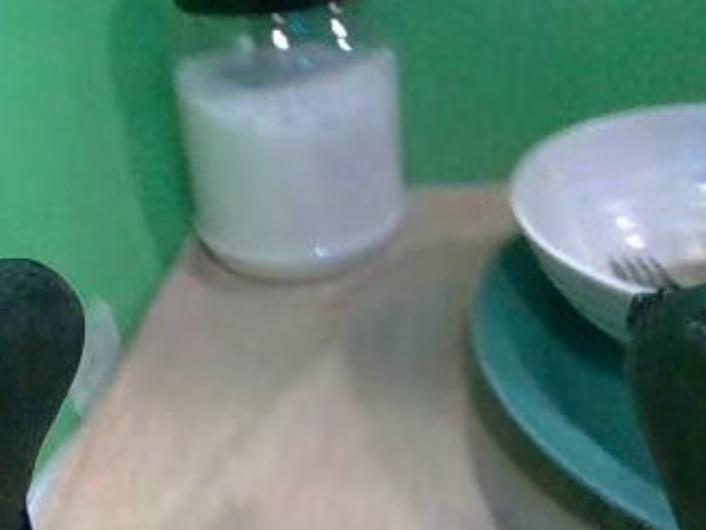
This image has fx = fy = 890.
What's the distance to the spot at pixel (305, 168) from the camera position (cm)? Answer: Approximately 40.0 cm
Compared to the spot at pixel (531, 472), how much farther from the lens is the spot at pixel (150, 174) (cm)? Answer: Approximately 9.8 cm
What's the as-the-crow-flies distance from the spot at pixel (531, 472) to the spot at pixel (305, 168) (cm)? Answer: Approximately 16.4 cm
